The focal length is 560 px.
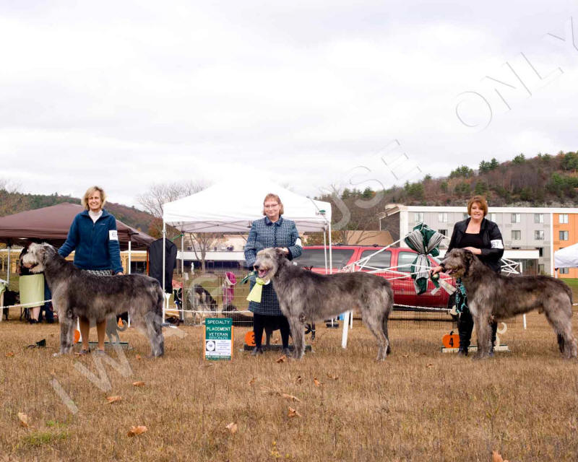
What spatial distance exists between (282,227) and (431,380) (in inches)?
106

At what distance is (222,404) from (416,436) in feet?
4.85

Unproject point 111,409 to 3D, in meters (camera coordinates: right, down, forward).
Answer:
(-1.25, 1.26, 3.99)

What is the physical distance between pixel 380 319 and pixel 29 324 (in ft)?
28.5

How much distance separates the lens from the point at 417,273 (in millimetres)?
7492

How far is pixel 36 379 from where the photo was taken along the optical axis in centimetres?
505

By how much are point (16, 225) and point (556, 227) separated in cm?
6954

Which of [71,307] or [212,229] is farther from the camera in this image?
[212,229]

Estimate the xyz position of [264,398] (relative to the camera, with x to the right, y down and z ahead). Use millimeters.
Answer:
(-192, 1290, 4352)

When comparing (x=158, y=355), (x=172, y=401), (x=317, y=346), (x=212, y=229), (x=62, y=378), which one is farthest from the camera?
(x=212, y=229)

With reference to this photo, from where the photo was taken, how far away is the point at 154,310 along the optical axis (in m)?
6.60

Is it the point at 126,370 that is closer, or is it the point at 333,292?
the point at 126,370

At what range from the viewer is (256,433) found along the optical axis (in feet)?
11.4

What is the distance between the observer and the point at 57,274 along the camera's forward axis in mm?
6633

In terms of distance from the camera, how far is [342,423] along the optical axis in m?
3.67

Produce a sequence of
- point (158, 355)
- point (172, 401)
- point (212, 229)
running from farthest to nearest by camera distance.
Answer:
point (212, 229) > point (158, 355) > point (172, 401)

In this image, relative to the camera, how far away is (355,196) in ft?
105

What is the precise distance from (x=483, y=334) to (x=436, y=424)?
10.7 ft

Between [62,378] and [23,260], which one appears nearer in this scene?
[62,378]

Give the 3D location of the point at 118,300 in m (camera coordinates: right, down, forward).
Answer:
(-1.98, 0.81, 6.58)

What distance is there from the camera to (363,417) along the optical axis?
3.81 m

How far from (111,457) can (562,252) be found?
16889 millimetres

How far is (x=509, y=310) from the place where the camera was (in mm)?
6609
